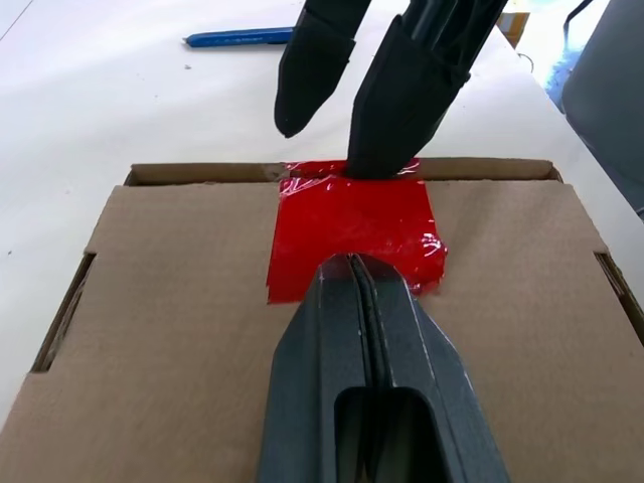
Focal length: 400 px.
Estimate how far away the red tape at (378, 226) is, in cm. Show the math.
Real size ~ 4.7 cm
Opposite edges: (273, 233), (435, 223)
Apparent size = sqrt((435 - 273)**2 + (233 - 223)**2) = 162 px
Depth = focal length * real size / apparent size = 400 * 4.7 / 162 = 11.6 cm
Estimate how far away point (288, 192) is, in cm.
12.1
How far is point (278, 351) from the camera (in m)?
0.068
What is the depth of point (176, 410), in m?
0.086
